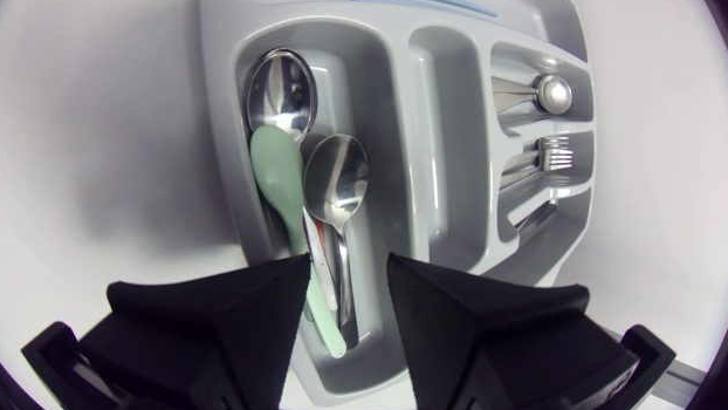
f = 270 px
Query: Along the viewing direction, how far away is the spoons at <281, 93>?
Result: around 3.7 in
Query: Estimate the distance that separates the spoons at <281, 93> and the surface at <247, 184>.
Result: around 1.5 in
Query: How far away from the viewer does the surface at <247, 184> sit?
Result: around 3.3 in
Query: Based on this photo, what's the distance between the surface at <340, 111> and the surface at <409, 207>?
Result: around 2.2 in
